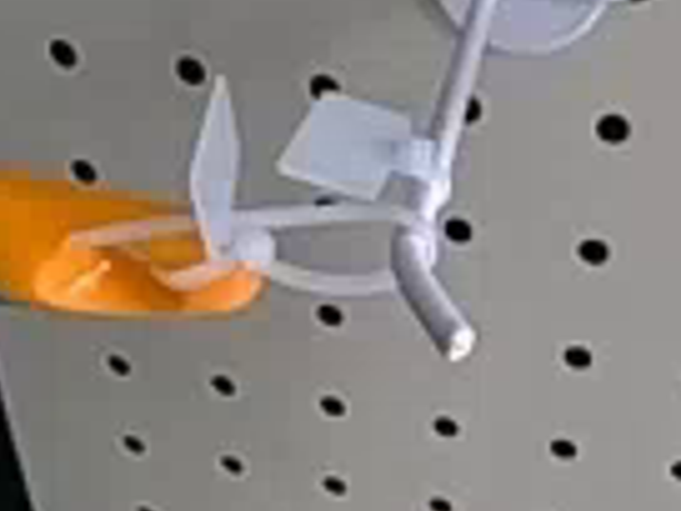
Between the point at (x=498, y=263) and the point at (x=287, y=453), how much farther out is the latter?
A) 0.243 m B) 0.054 m C) 0.115 m
B) 0.054 m
Looking at this photo, what's the depth of the point at (x=137, y=12)?
A) 0.226 m B) 0.051 m C) 0.107 m
A) 0.226 m
Please identify which of the point at (x=157, y=82) and the point at (x=262, y=408) is nearest the camera.
A) the point at (x=157, y=82) B) the point at (x=262, y=408)
A) the point at (x=157, y=82)
How distant is the point at (x=262, y=408) from the point at (x=42, y=57)?
A) 0.185 m B) 0.102 m
B) 0.102 m
How much distance separates the camera from the point at (x=42, y=57)?
A) 0.070 m B) 0.129 m C) 0.443 m D) 0.239 m
D) 0.239 m
